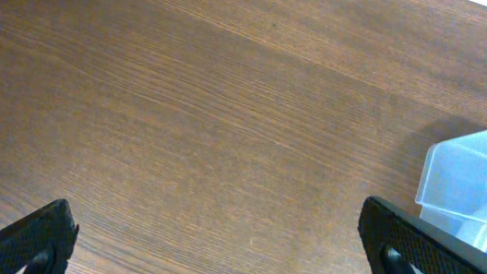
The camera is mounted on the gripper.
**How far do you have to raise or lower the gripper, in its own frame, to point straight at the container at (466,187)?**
Down: 13.6 cm

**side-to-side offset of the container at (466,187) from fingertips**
Right: 25.3 cm

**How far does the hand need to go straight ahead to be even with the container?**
Approx. 16.9 cm

